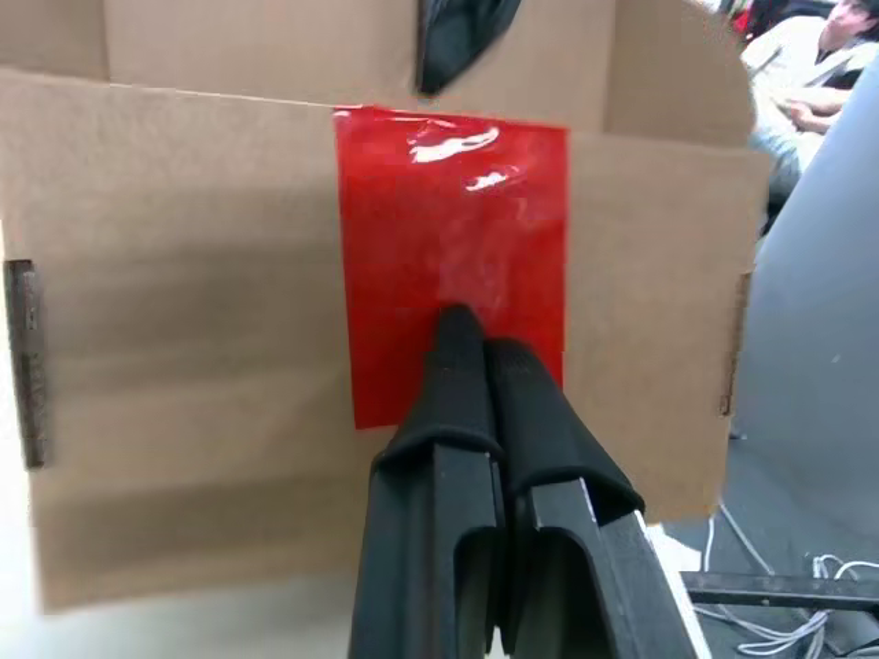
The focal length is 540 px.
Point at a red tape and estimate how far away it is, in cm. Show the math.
Pixel: (453, 202)
Edge pixels: (343, 269), (564, 256)
Apparent size = sqrt((564 - 343)**2 + (269 - 256)**2) = 221 px
Real size ~ 4.6 cm
Depth = focal length * real size / apparent size = 540 * 4.6 / 221 = 11.2 cm
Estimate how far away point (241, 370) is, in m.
0.10
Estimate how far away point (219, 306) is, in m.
0.10
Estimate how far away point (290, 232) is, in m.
0.10
